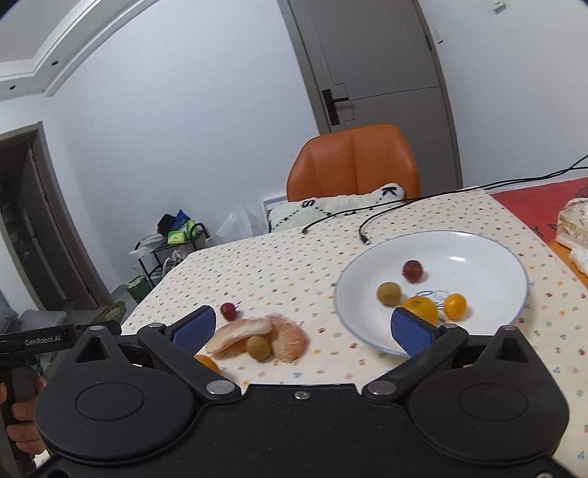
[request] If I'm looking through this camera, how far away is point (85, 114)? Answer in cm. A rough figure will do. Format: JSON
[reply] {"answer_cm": 164}
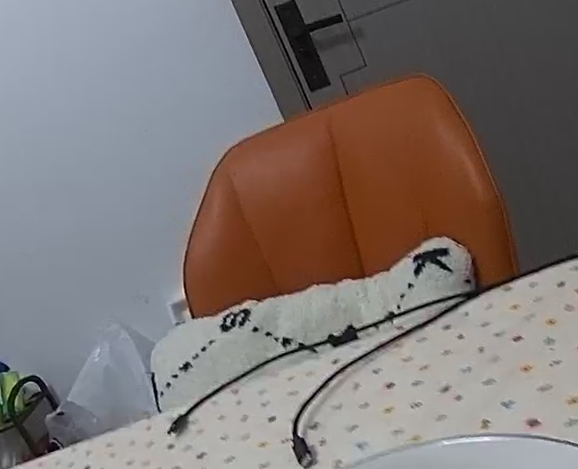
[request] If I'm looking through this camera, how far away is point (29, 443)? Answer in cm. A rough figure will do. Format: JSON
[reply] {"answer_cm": 174}
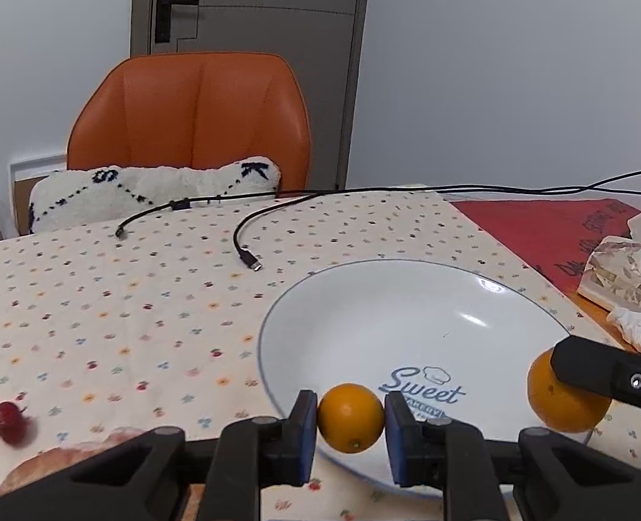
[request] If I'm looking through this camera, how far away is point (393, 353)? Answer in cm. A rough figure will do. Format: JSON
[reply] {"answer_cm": 29}
